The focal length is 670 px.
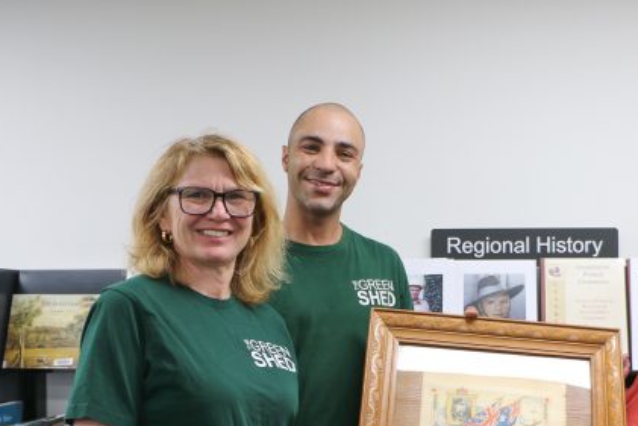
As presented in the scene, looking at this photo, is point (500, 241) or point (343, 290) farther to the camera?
point (500, 241)

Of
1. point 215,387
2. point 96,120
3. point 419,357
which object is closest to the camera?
point 215,387

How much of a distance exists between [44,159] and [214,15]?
0.89 meters

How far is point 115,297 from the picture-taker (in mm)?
1246

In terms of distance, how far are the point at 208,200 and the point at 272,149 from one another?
4.53 feet

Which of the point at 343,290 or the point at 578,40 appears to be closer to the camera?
the point at 343,290

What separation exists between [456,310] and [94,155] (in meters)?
1.57

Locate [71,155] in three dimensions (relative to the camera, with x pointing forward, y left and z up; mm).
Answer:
(2903, 964, 215)

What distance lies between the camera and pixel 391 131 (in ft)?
8.69

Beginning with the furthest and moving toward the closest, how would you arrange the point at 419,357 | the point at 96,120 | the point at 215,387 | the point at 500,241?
1. the point at 96,120
2. the point at 500,241
3. the point at 419,357
4. the point at 215,387

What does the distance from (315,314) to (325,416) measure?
238 millimetres

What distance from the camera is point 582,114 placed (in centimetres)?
254

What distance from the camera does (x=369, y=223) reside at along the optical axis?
2.63 meters

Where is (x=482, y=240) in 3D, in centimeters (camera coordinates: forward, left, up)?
(248, -62, -10)

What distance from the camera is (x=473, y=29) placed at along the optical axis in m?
2.64

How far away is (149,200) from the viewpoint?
1.39 meters

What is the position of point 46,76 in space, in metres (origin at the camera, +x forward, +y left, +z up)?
(2.96, 1.07, 0.53)

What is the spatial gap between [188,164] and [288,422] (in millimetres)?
547

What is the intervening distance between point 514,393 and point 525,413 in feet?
0.16

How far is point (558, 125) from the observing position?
2.55 m

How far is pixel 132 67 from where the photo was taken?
2.88 meters

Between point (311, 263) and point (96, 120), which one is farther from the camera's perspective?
point (96, 120)

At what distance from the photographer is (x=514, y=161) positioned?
2.56 metres
